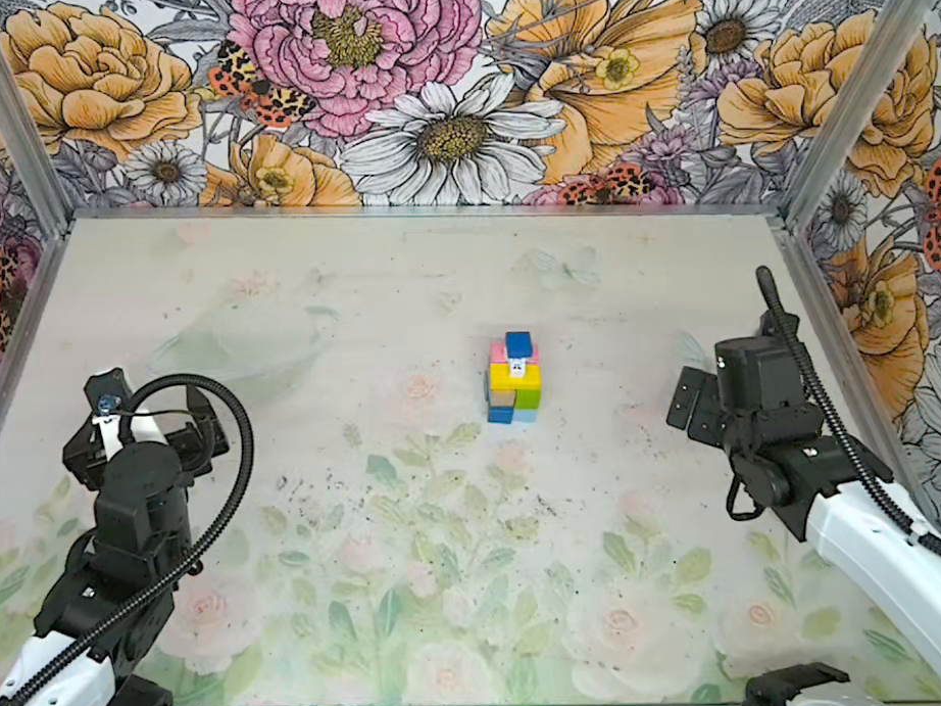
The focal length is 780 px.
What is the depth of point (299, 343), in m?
1.087
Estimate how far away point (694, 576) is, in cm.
87.6
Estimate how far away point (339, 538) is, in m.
0.908
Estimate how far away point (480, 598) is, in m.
0.860
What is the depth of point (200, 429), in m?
0.741
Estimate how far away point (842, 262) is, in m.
1.170
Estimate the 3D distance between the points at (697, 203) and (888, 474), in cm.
77.5
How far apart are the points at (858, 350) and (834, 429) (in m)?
0.681
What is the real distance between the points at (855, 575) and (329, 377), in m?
0.656
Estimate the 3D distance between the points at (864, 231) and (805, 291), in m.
0.117
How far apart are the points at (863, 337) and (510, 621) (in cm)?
68.4
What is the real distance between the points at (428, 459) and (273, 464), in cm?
19.3
